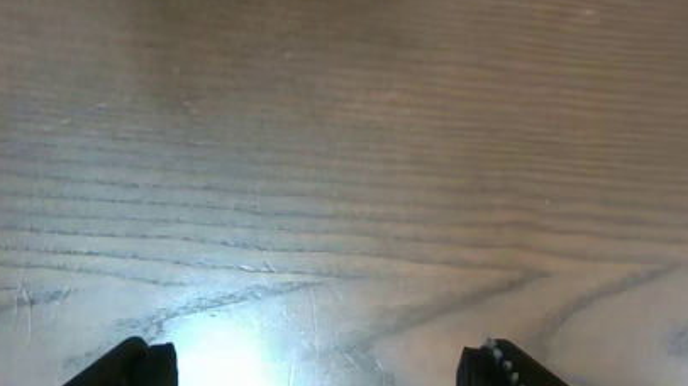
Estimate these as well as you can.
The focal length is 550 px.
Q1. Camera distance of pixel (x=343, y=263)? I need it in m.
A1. Somewhere near 0.250 m.

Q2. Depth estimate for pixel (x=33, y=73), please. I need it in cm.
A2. Looks like 19.8 cm.

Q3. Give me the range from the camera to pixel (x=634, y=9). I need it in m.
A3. Its depth is about 0.268 m.

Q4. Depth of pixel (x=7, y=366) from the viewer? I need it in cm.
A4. That's 21.7 cm.

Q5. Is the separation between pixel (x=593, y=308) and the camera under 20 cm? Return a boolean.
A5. false

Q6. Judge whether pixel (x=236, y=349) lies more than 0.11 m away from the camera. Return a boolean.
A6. true

